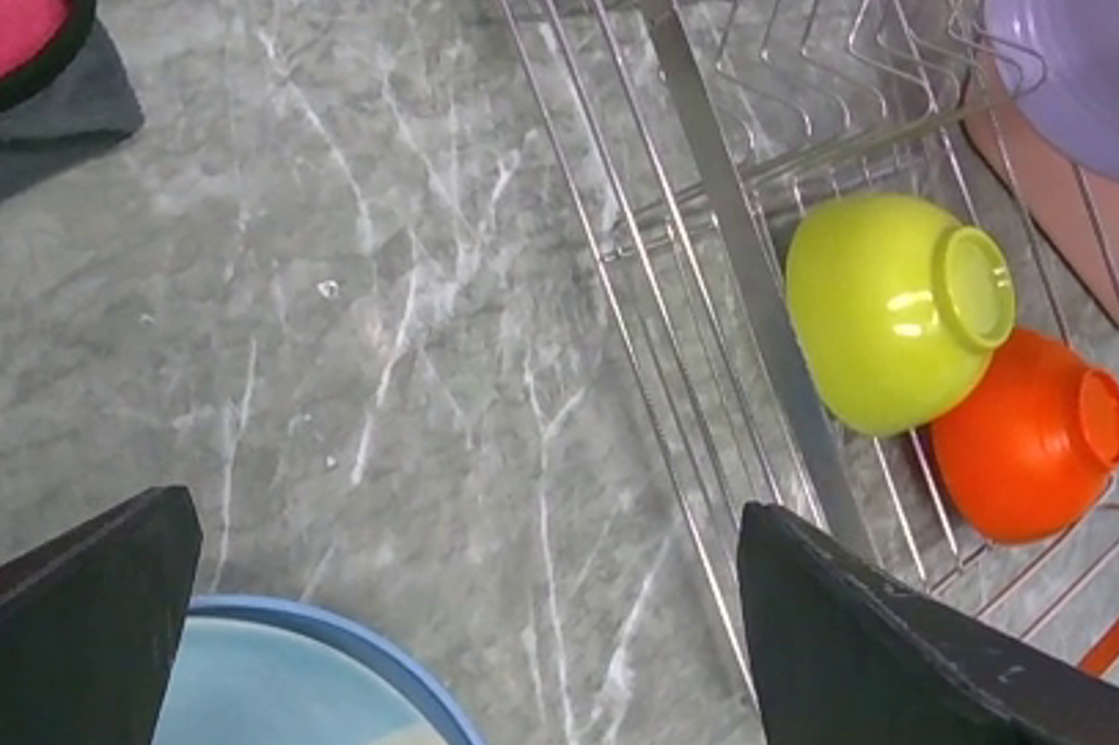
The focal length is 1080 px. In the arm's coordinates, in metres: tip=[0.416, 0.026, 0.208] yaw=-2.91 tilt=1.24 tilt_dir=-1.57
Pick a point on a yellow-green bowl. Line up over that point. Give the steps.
Yellow-green bowl: pixel (900, 290)
Going straight down, the gripper lands at: (100, 609)
Error right in the picture ~ 0.284 m
Error up in the picture ~ 0.143 m
Picture right, in the arm's axes = (cos(yaw), sin(yaw)) = (cos(-2.91), sin(-2.91)) = (-0.973, -0.230)
Picture up, in the arm's axes = (-sin(yaw), cos(yaw)) = (0.230, -0.973)
Move = error right * picture right + error up * picture up = 0.284 * (-0.973, -0.230) + 0.143 * (0.230, -0.973) = (-0.243, -0.204) m
Goal = tip + move = (0.416, 0.026) + (-0.243, -0.204) = (0.173, -0.178) m
Length of the move = sqrt((-0.243)**2 + (-0.204)**2) = 0.317 m
Lined up before moving (within 0.02 m)? 0.317 >= 0.02, so no
